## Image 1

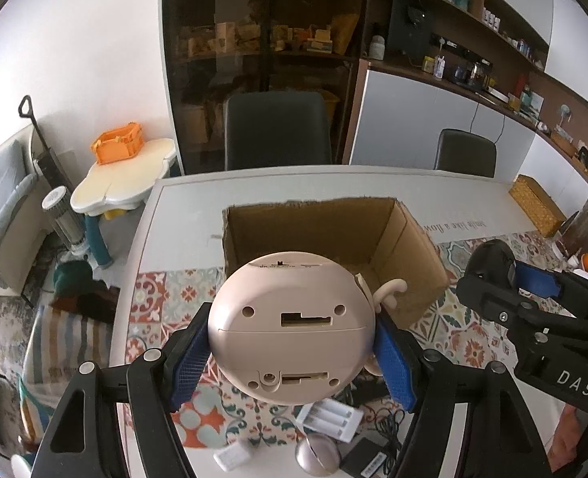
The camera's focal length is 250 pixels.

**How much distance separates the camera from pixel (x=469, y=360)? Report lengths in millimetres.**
304

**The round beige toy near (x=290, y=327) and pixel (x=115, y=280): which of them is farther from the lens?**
pixel (x=115, y=280)

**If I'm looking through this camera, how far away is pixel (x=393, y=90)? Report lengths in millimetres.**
883

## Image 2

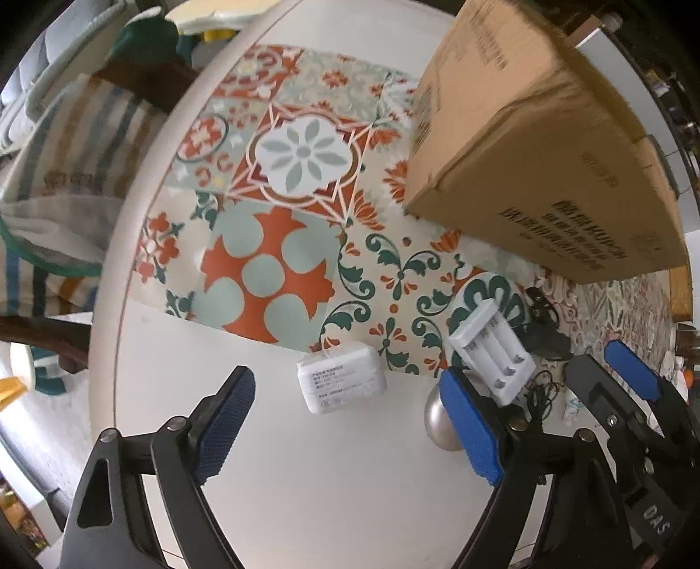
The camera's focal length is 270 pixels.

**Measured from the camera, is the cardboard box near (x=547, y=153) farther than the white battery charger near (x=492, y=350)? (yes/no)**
no

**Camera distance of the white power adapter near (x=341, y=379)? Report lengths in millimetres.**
130

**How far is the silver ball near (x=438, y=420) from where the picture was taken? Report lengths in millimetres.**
162

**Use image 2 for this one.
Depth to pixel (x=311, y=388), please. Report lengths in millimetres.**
128

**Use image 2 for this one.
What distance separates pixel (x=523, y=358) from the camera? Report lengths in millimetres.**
181

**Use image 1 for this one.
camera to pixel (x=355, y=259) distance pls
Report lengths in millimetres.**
398

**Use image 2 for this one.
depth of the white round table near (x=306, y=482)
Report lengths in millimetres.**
165

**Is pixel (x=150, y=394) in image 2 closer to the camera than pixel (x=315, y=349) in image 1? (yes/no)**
no

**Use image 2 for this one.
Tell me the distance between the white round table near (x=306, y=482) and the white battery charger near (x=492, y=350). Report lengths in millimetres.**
174

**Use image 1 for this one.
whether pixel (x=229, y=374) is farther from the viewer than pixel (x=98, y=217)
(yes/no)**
no

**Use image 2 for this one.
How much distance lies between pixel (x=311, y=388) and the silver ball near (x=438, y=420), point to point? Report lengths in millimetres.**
95

